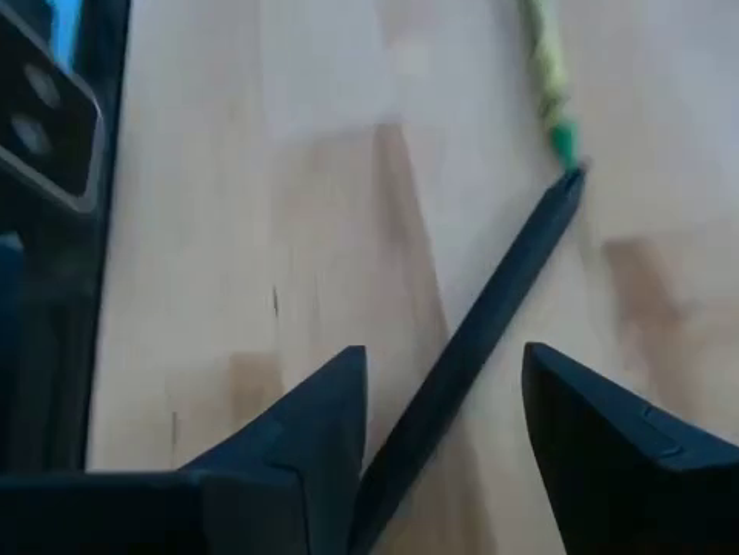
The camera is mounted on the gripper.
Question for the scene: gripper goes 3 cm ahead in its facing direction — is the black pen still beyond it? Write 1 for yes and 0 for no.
0
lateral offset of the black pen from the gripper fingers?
Right 1.3 cm.
